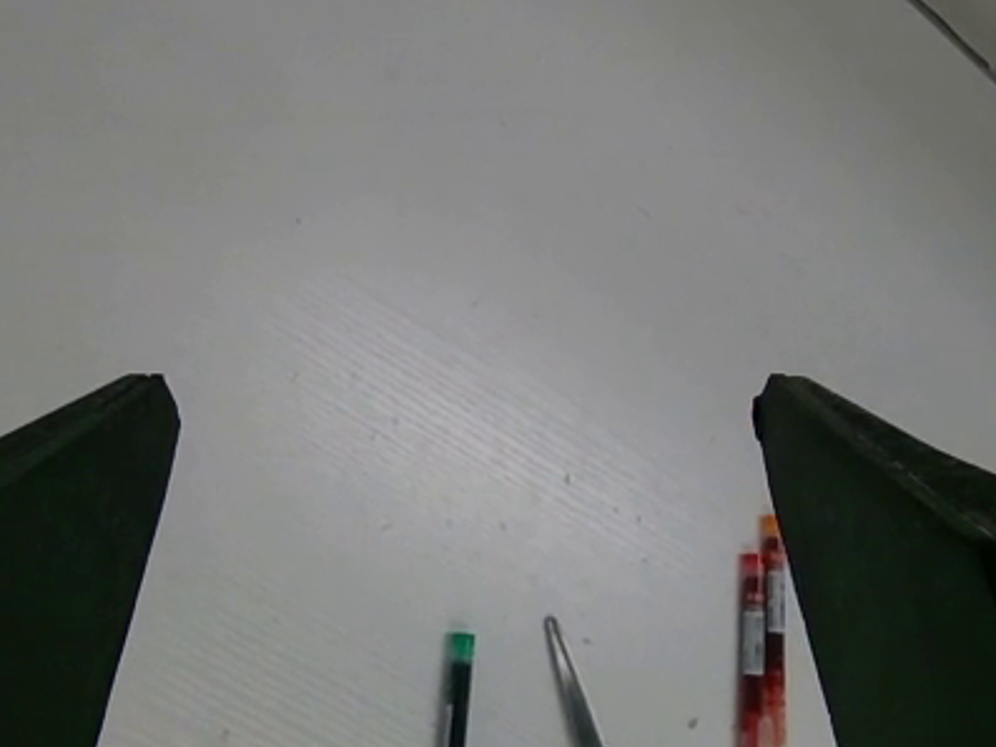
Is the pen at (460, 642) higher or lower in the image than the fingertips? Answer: lower
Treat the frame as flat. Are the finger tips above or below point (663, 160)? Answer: below
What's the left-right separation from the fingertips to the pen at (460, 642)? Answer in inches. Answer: left by 0.5 in
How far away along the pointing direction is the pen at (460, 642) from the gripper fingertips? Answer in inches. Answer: approx. 2.5 in
